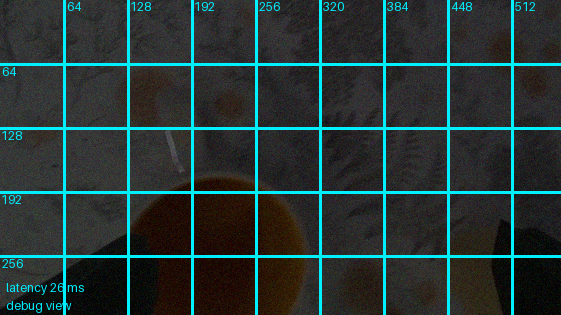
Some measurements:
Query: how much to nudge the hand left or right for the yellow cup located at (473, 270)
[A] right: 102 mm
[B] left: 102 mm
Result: A
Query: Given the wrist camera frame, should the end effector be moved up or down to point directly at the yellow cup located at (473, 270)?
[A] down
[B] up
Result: A
